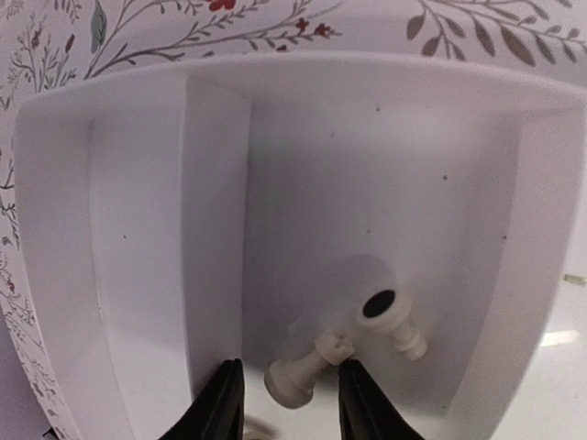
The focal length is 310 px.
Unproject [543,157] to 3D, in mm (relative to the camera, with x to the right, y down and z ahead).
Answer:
(64, -15, 61)

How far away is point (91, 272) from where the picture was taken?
121 millimetres

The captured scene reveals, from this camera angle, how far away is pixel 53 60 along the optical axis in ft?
0.390

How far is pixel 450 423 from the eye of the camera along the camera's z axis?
0.085 m

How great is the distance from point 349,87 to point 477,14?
0.048 m

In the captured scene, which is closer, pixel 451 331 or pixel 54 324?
pixel 451 331

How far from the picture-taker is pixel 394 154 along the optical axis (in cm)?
7.9

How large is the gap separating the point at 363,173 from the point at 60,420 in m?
0.347

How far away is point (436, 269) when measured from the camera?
8.0 cm

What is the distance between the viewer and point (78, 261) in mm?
114

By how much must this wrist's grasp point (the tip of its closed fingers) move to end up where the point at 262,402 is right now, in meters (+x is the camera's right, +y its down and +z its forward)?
(-0.011, 0.021, 0.013)

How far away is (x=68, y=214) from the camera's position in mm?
107

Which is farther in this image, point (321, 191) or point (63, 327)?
point (63, 327)

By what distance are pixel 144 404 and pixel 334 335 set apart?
120 mm

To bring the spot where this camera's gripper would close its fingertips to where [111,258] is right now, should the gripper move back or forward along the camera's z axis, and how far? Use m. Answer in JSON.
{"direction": "forward", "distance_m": 0.025}

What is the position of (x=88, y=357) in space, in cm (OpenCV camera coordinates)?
(-9.8, 6.9, 12.0)

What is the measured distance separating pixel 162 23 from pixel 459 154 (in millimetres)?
110

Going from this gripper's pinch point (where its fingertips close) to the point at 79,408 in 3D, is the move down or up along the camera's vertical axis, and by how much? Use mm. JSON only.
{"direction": "down", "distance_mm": 46}

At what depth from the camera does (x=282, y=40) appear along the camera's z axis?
8.4 cm

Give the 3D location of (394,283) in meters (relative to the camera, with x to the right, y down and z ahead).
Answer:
(0.030, 0.019, 0.084)

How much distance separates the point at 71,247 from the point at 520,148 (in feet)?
0.538

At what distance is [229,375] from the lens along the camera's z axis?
0.083 m

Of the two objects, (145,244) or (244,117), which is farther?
(145,244)

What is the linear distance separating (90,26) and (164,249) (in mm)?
112

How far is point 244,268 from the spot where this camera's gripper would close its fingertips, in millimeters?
38
